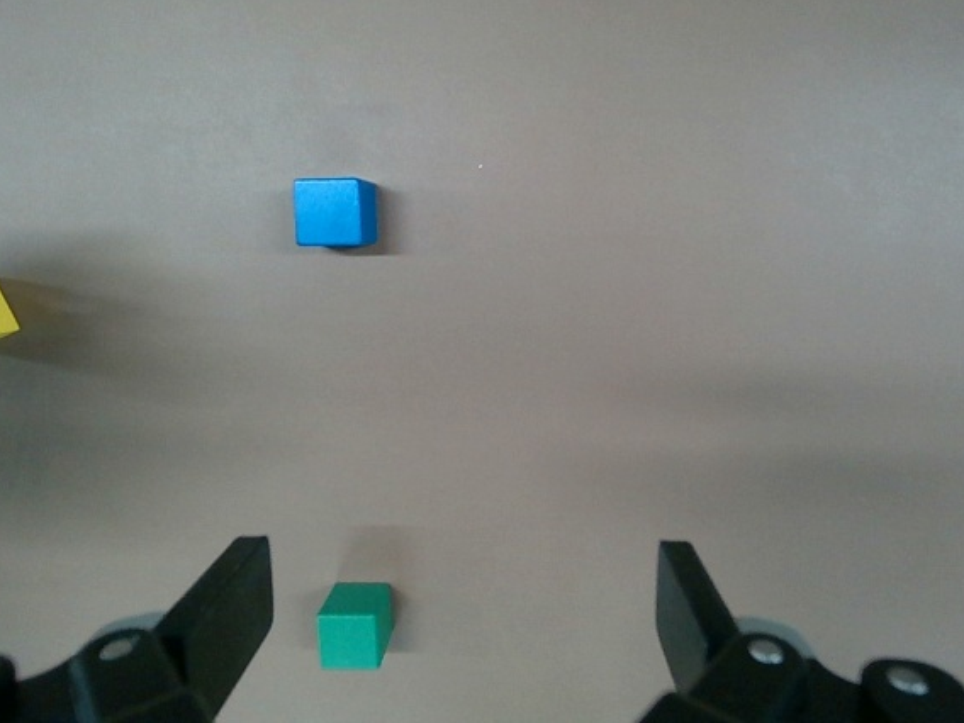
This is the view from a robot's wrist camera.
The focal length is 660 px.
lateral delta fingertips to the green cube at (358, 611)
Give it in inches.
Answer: left by 4.5 in
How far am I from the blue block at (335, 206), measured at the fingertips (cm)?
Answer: 36.6 cm
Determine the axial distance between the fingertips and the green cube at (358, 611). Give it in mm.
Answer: 350 mm
